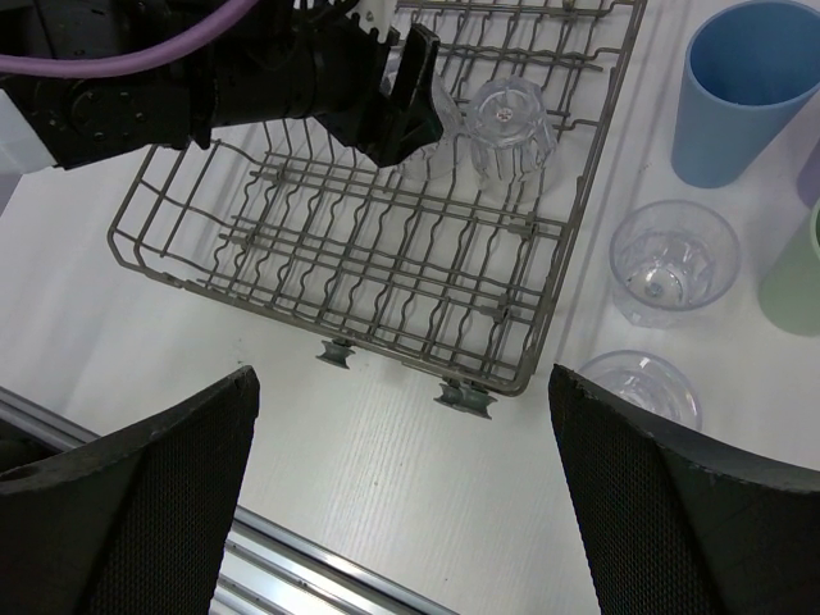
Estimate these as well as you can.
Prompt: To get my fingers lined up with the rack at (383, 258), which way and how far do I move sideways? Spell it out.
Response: two centimetres left

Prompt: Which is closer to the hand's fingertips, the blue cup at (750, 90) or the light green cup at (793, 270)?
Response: the light green cup

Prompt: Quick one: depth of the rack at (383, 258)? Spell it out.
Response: fifty-one centimetres

